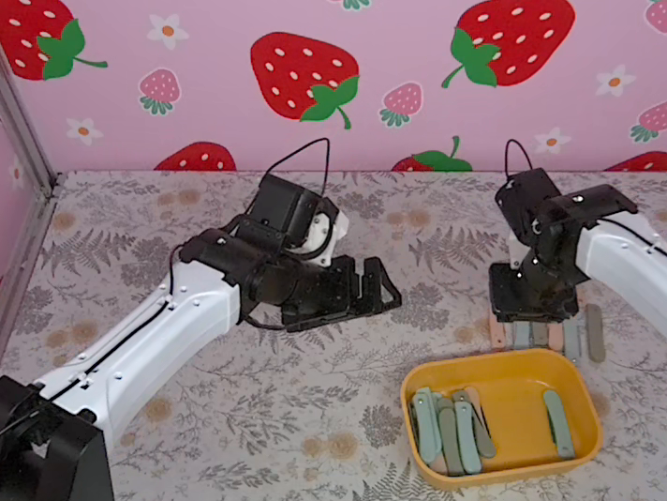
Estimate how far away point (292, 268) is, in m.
0.710
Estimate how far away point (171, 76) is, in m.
1.116
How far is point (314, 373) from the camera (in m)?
0.990
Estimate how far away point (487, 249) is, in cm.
113.5
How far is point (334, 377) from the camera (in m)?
0.985
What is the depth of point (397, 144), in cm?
121.8
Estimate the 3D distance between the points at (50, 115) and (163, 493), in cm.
65.9
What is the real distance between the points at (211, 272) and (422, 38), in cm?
63.3
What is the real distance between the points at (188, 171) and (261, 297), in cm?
68.3
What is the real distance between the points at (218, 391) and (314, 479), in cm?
18.5
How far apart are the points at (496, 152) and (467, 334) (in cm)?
38.0
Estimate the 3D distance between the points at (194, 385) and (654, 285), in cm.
64.1
